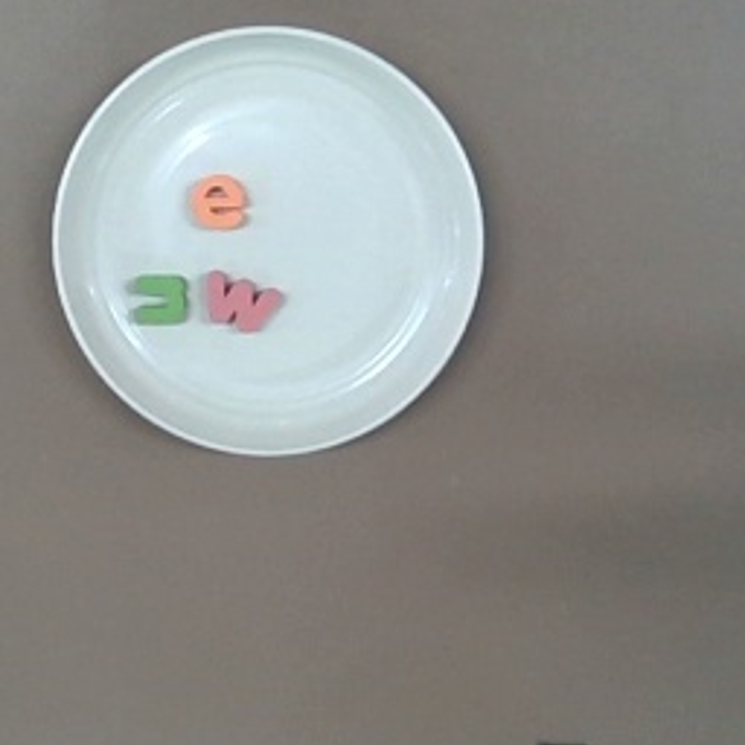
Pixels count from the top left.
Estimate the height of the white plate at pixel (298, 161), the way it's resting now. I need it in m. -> 0.019
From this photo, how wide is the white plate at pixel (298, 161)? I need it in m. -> 0.198
